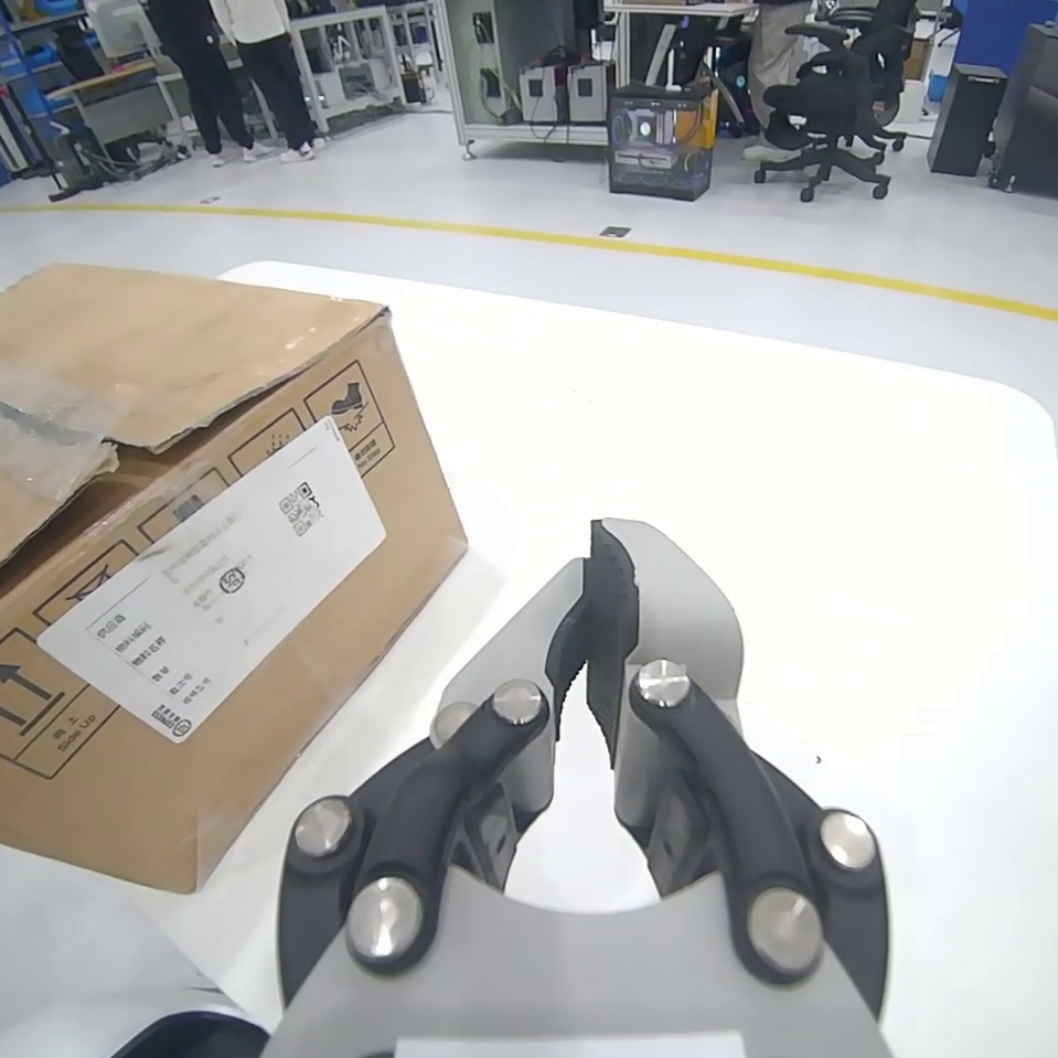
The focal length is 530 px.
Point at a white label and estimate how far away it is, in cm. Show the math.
Pixel: (172, 632)
Opposite edges: (105, 693), (362, 481)
Size in pixels = sqrt((362 - 105)^2 + (693 - 481)^2) = 333 px
Real size: about 12.1 cm
Depth = focal length * real size / size in pixels = 530 * 12.1 / 333 = 19.3 cm
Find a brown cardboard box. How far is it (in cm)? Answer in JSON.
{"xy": [198, 479], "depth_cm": 17.4}
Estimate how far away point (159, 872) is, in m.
0.20
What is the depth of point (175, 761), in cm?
19.4
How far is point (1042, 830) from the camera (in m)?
0.23
